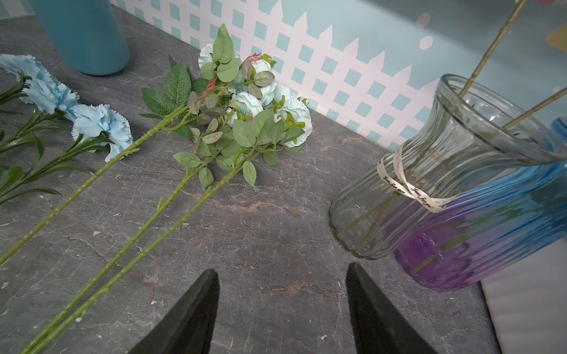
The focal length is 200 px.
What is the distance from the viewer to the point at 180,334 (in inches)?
2.48

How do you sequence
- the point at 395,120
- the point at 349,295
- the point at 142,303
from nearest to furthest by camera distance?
the point at 349,295, the point at 142,303, the point at 395,120

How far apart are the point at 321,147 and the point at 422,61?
257 millimetres

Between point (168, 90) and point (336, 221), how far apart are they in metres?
0.300

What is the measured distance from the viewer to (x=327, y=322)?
233 millimetres

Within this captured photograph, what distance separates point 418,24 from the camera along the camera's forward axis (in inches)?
14.58

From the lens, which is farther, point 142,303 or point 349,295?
point 142,303

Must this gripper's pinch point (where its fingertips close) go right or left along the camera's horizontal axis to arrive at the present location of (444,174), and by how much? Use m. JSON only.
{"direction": "right", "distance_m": 0.151}

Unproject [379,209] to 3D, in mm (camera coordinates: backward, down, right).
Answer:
(-232, 41, 117)

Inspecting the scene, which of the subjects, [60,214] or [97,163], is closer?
[60,214]

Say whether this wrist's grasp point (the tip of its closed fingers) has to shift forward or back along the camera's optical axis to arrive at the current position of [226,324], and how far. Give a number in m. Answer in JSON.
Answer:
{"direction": "forward", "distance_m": 0.111}

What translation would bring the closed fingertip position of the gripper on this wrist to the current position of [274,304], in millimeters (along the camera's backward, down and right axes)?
(-134, 93, -5)

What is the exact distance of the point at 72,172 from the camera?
0.251m

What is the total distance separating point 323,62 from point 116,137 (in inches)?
16.81

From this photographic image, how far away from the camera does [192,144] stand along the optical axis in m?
0.331

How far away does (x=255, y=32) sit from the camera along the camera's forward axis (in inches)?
18.88

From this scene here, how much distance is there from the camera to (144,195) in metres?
0.260

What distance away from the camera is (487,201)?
0.218 metres

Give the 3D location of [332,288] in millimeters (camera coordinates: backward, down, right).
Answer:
(-259, 142, 70)

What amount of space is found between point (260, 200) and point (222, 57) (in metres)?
0.218

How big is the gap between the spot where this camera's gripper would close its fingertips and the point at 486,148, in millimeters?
173

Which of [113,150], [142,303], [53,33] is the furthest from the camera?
[53,33]

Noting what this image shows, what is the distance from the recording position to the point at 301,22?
17.05 inches

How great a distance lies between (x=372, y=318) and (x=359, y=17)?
1.582ft

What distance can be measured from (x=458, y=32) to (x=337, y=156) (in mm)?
293

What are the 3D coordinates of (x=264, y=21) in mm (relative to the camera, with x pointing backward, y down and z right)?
(-460, -324, -33)

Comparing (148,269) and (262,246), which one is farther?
(262,246)
